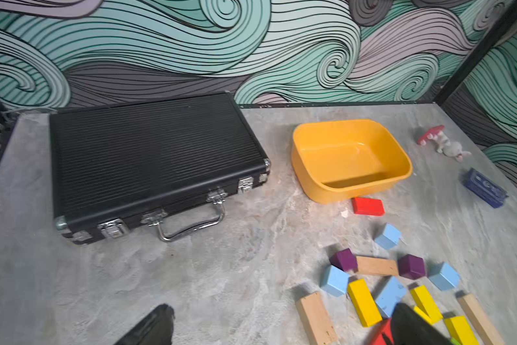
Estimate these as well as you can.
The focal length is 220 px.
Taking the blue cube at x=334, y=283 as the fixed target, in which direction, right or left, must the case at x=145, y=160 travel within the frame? right
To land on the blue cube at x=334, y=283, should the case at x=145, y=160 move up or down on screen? down
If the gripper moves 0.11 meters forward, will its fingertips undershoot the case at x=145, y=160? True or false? True.
